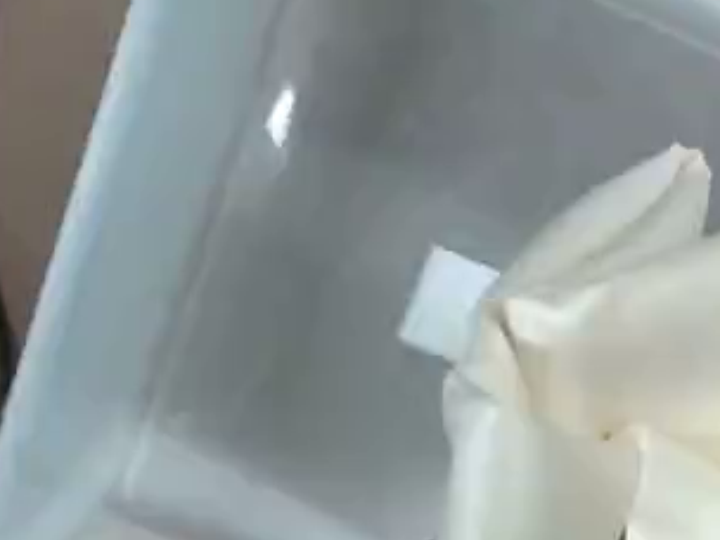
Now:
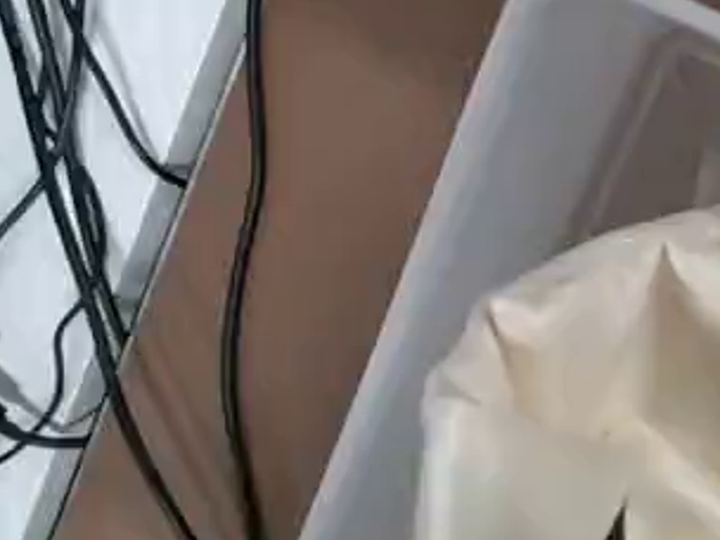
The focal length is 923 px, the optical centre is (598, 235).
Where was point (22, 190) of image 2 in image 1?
out of view
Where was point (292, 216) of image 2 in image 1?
[19, 45]
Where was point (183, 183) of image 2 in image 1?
out of view
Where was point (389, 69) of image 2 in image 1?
out of view
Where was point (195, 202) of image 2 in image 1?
out of view
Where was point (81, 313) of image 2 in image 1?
out of view
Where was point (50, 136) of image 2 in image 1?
out of view
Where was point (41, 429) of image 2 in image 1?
out of view
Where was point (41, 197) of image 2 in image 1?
out of view
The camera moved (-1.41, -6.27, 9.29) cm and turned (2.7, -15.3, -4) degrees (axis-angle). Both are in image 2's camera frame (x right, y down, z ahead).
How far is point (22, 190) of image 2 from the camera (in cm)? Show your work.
In image 1: out of view, so can't triangulate
Depth by eye ≈ 34.7 cm
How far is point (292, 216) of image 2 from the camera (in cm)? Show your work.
In image 1: (19, 45)
Lens distortion: too large to triangulate
Depth by eye ≈ 31.8 cm
